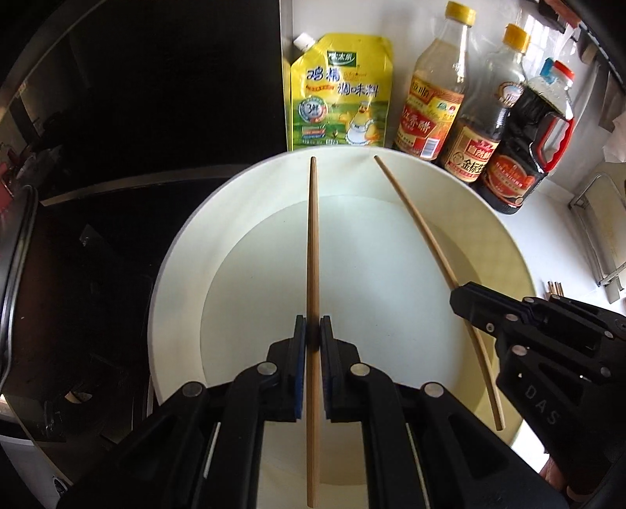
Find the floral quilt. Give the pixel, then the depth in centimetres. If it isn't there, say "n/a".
n/a
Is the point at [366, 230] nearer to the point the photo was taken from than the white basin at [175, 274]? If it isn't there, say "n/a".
No
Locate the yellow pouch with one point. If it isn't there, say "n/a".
[340, 89]
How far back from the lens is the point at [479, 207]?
17.6 centimeters
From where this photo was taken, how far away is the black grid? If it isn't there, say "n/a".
n/a
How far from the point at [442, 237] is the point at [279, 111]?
21.5 centimeters
